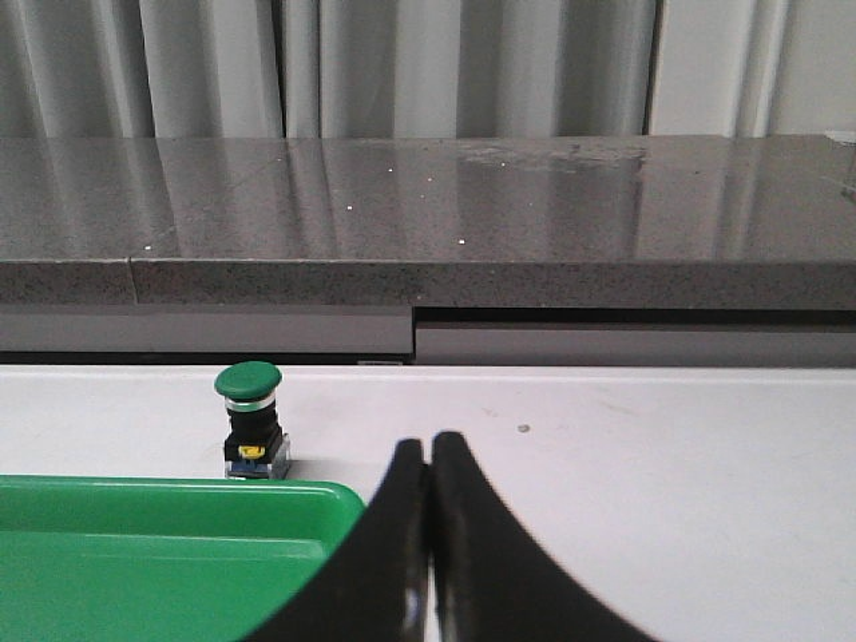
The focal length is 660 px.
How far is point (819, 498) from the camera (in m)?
0.402
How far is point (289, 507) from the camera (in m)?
0.372
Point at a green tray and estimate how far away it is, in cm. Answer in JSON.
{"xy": [109, 558], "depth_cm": 36.2}
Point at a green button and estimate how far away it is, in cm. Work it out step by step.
Pixel: (248, 380)
Opposite edges: (216, 381), (280, 381)
Apparent span = 280 - 216 = 64 px
True span: about 3.7 cm
Distance from the camera = focal length * true span / apparent span = 660 * 3.7 / 64 = 38.2 cm
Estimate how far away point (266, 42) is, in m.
0.963
